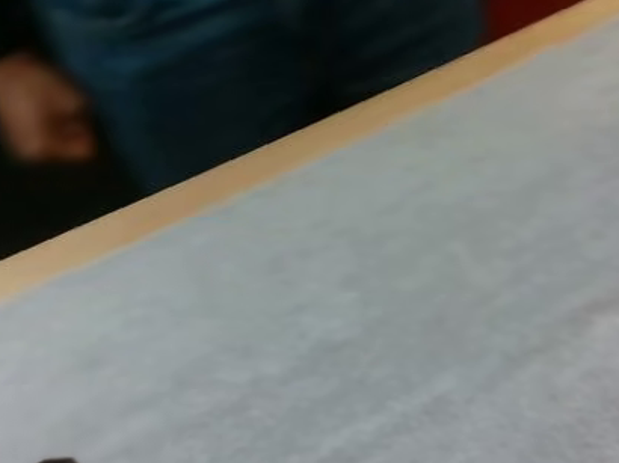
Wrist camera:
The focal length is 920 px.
depth reading for the point at (82, 64) - 29.7 inches
the point at (394, 168) ↔ the point at (322, 107) distance - 5.8 inches
real distance the point at (21, 162) to the point at (491, 299) - 16.7 inches
the point at (284, 424) distance from the point at (482, 337) - 5.2 inches
the point at (491, 299) camera range - 22.7 inches
the point at (21, 162) depth estimate - 31.2 inches
the point at (394, 168) distance from lens - 27.2 inches
